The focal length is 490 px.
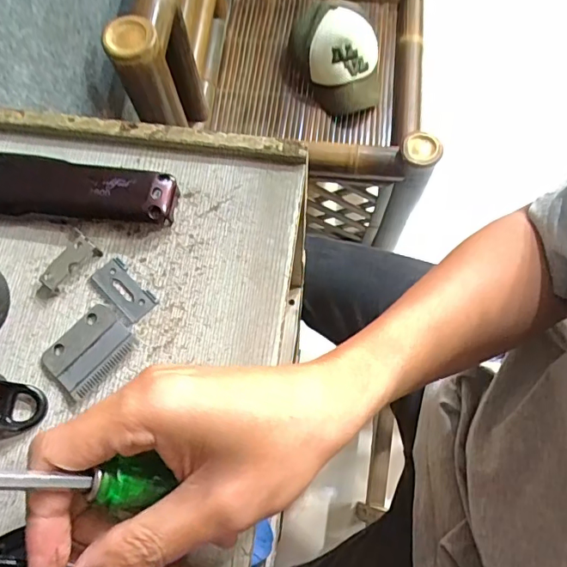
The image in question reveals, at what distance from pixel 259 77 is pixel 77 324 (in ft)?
2.647

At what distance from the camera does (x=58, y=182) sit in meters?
0.288

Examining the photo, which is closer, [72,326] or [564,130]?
[72,326]

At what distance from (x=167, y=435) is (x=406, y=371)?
13.1cm

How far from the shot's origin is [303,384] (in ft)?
0.733

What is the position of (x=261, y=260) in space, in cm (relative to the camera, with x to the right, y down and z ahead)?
(-1.3, -1.4, 29.3)

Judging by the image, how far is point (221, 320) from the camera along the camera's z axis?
0.284m

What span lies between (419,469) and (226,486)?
40.4cm

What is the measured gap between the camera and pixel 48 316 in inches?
11.24

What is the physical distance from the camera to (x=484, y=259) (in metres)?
0.344

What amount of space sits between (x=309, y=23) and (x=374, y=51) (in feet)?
0.427

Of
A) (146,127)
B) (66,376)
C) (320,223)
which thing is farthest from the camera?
(320,223)

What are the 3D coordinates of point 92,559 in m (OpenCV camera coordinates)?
(-0.073, 0.106, 0.186)

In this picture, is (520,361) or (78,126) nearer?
(78,126)

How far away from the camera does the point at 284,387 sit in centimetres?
21.8

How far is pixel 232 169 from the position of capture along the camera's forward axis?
30.7cm

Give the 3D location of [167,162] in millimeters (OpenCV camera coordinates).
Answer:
(-74, -77, 311)

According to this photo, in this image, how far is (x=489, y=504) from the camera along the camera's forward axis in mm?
403

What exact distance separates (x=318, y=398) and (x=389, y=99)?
89.0 centimetres

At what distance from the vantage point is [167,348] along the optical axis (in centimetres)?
28.0

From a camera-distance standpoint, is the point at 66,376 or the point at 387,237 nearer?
the point at 66,376

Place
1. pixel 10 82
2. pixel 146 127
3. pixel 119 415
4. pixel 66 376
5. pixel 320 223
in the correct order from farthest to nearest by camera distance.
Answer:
1. pixel 320 223
2. pixel 10 82
3. pixel 146 127
4. pixel 66 376
5. pixel 119 415

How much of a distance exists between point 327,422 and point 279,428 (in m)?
0.024
